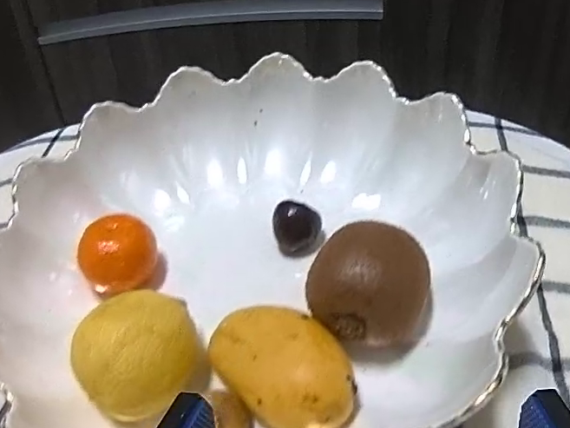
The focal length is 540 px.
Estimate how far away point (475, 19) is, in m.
0.747
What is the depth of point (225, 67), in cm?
81.0
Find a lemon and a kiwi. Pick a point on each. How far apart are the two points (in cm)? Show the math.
Lemon: at (138, 350), depth ≈ 20.8 cm
Kiwi: at (369, 279), depth ≈ 23.5 cm
Offset in the image plane ≈ 10.1 cm
Depth offset = 23.5 − 20.8 = 2.7 cm
Straight-line distance = √(offset in the image plane² + depth offset²) = √(10.1² + 2.7²) = 10.5 cm
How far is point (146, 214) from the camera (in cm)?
32.4
